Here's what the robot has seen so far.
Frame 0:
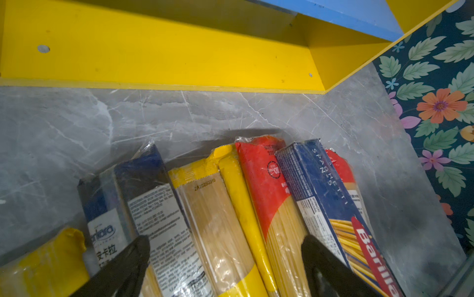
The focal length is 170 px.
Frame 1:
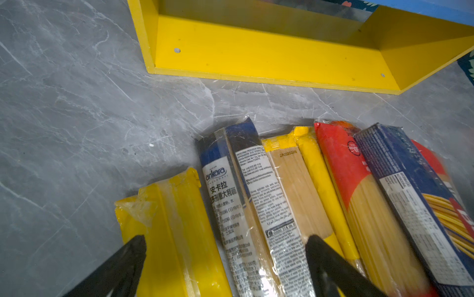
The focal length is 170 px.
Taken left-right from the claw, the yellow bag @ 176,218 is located 49 mm left.
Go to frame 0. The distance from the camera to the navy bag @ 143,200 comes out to 149 mm.
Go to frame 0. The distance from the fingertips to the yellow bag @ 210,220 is 89 mm.
